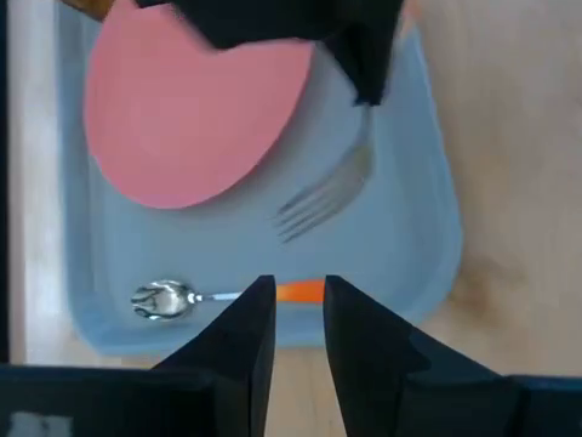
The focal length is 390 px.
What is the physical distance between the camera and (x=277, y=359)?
0.293 meters

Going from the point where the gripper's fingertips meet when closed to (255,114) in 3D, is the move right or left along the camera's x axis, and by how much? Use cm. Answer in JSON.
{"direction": "left", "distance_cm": 3.0}

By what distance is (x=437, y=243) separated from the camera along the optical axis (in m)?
0.244

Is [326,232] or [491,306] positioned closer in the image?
[491,306]

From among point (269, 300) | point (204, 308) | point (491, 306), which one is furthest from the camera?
point (204, 308)

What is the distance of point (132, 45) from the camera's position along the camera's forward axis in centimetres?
37.5

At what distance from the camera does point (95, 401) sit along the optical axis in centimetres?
3.4

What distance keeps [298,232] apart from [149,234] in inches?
6.02

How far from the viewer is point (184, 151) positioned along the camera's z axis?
1.114 feet

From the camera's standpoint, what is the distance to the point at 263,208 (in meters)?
0.310

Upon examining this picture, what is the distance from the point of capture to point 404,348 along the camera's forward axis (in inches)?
2.58

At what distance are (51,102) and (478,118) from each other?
0.456 meters

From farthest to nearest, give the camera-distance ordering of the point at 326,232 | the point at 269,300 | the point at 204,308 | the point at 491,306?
1. the point at 204,308
2. the point at 326,232
3. the point at 491,306
4. the point at 269,300

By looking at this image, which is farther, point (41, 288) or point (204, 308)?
point (41, 288)

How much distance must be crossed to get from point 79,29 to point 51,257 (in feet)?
0.874

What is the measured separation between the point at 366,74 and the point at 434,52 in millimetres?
112

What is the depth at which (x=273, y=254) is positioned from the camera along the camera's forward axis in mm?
302

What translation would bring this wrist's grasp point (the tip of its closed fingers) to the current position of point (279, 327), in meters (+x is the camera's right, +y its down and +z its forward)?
(-0.010, 0.059, 0.177)

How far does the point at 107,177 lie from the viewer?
36.8 centimetres

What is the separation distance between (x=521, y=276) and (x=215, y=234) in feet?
0.716

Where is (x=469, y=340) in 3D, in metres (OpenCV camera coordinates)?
(0.106, 0.073, 0.242)

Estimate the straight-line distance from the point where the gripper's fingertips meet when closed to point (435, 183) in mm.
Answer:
168

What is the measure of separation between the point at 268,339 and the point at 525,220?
0.216 meters

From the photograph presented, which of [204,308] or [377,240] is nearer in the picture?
[377,240]

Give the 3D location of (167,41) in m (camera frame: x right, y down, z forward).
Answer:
(-0.116, -0.166, 0.360)

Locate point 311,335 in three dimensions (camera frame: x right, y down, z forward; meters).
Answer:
(0.013, 0.080, 0.269)

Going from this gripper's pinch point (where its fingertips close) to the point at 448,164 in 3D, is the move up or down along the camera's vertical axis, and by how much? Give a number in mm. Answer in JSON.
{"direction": "up", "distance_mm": 52}
